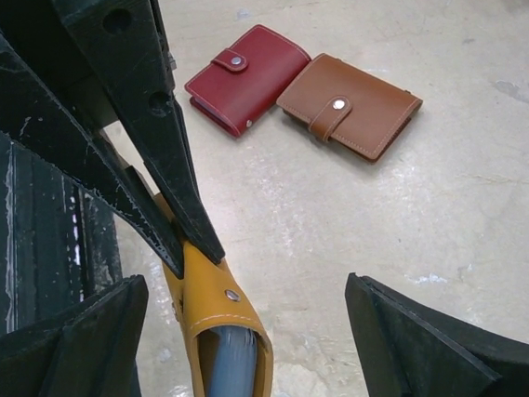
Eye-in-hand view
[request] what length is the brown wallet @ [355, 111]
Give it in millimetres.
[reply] 105 mm
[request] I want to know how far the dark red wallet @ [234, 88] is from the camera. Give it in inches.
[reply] 15 in
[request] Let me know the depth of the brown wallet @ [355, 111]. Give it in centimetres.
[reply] 35 cm
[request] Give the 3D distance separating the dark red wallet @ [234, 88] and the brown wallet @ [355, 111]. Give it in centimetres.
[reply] 11 cm
